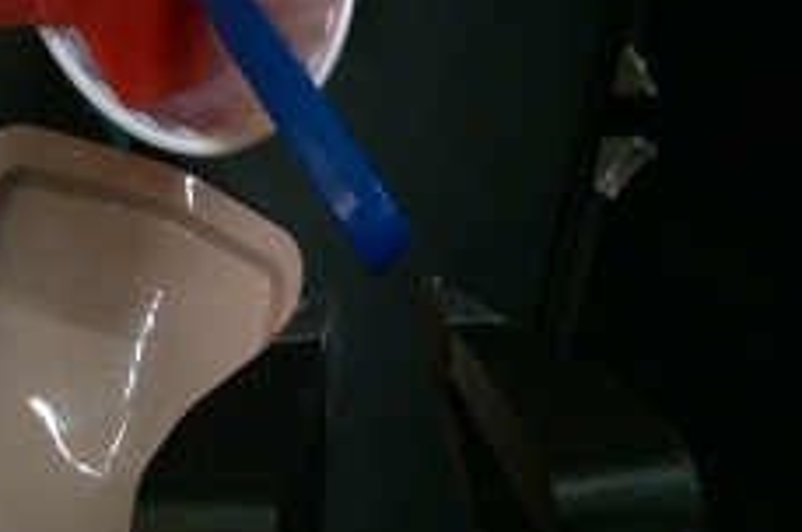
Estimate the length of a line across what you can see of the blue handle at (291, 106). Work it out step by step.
Actual size ≈ 1.2 cm
Edges: (273, 118), (317, 90)
Size in pixels = √((317 − 273)² + (118 − 90)²) = 52 px
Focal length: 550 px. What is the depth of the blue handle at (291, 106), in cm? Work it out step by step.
Distance from the camera = focal length × actual size ÷ size in pixels = 550 × 1.2 ÷ 52 = 12.7 cm
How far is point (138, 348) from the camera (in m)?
0.249
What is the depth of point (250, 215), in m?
0.260
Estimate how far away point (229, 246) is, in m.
0.263
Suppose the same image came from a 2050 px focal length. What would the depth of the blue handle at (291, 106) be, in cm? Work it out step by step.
Distance from the camera = focal length × actual size ÷ size in pixels = 2050 × 1.2 ÷ 52 = 47.3 cm
